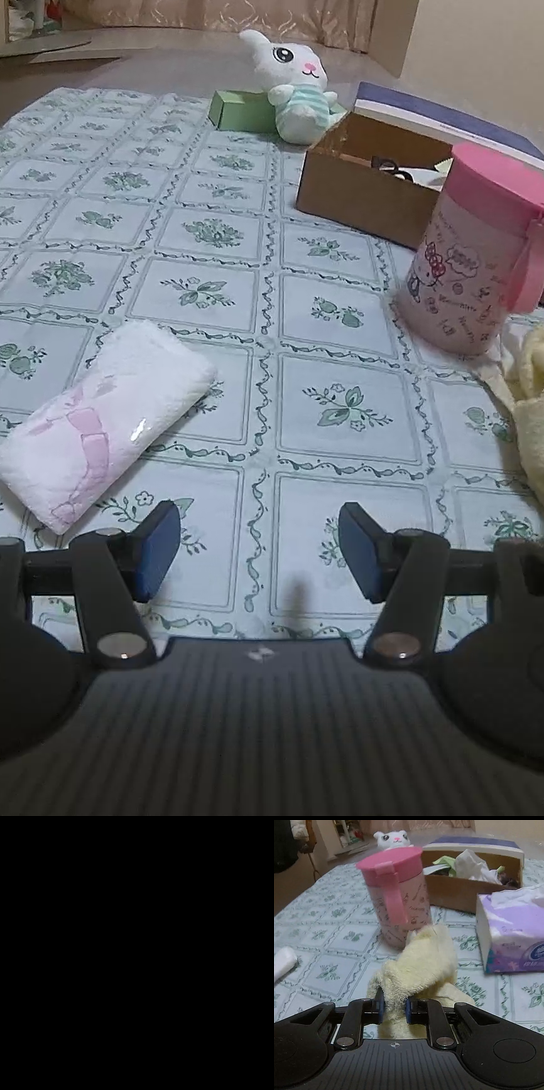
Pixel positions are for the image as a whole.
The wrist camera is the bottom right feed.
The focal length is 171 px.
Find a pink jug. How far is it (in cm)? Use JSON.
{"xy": [398, 894], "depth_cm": 19.1}
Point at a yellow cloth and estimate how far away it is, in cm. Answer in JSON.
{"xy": [418, 965], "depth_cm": 13.2}
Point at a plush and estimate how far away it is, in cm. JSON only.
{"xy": [392, 839], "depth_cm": 49.9}
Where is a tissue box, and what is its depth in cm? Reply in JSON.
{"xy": [525, 939], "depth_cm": 14.0}
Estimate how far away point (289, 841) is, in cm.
77.4
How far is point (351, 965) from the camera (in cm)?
26.0
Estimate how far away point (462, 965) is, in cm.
20.9
